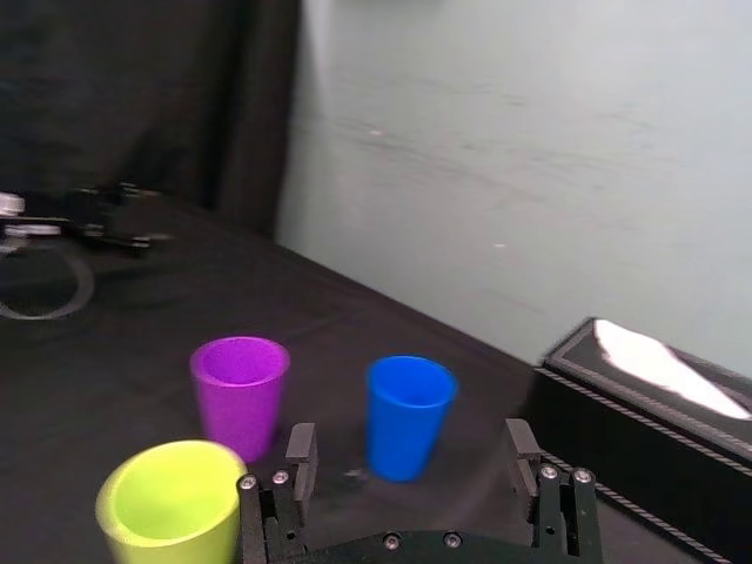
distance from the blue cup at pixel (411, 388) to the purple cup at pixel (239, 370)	0.140 m
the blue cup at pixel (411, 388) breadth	0.054 m
